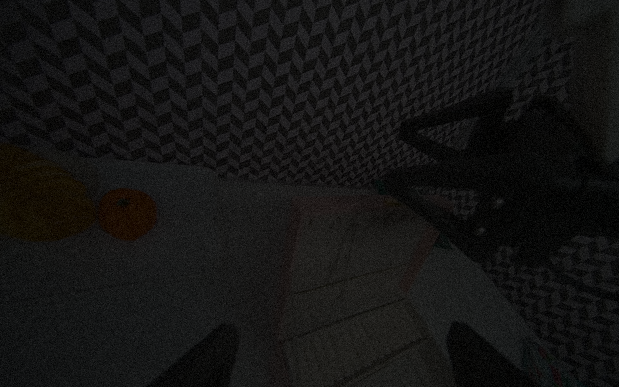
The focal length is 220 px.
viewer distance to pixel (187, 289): 0.33 m
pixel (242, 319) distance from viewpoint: 0.33 m
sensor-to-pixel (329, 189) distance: 0.66 m
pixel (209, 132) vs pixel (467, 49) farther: pixel (467, 49)
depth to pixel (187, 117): 0.44 m
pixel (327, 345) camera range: 0.29 m
